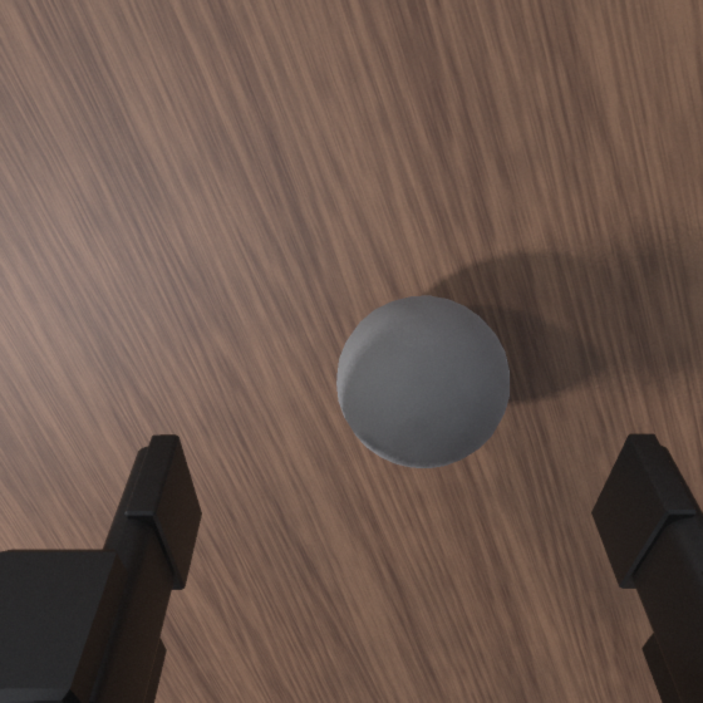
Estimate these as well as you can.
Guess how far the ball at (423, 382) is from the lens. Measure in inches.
That's 4.7 inches.
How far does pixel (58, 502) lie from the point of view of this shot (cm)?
Its depth is about 22.0 centimetres.
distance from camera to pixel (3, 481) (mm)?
That's 223 millimetres.
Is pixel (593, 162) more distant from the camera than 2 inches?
Yes
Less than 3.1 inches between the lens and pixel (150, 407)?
No
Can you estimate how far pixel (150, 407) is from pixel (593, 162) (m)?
They're about 0.153 metres apart.
